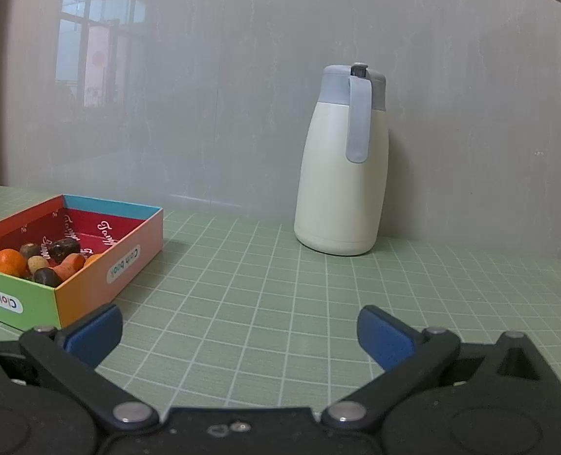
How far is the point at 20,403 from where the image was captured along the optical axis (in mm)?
48

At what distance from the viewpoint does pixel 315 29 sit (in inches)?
21.54

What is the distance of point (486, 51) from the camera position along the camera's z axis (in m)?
0.514

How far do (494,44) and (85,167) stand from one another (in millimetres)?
831

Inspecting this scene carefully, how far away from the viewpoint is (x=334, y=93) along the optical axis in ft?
1.532

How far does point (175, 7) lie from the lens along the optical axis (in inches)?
21.89

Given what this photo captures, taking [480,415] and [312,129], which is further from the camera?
[312,129]

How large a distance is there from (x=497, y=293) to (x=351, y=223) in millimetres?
237

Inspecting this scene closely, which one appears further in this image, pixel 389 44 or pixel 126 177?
pixel 126 177

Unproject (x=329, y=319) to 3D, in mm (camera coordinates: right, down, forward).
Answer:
(51, 93, 361)

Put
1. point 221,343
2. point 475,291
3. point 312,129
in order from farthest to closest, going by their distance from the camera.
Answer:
1. point 312,129
2. point 475,291
3. point 221,343

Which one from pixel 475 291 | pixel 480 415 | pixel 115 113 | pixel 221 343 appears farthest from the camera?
pixel 115 113

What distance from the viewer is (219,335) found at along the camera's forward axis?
31.2cm

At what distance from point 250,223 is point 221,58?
293 mm

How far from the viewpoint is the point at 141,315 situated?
32.3 cm

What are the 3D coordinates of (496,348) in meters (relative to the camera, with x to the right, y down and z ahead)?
(0.057, 0.031, 0.079)

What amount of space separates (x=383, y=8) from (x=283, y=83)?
0.225m

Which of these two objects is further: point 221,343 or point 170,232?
point 170,232

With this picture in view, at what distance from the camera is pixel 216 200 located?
65.5cm

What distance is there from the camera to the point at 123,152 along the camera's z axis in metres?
0.648

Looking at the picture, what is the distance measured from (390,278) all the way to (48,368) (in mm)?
445

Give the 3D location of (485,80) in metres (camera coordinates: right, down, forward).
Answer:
(0.368, -0.254, 0.531)

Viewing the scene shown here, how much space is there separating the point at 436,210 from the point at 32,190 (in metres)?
0.802
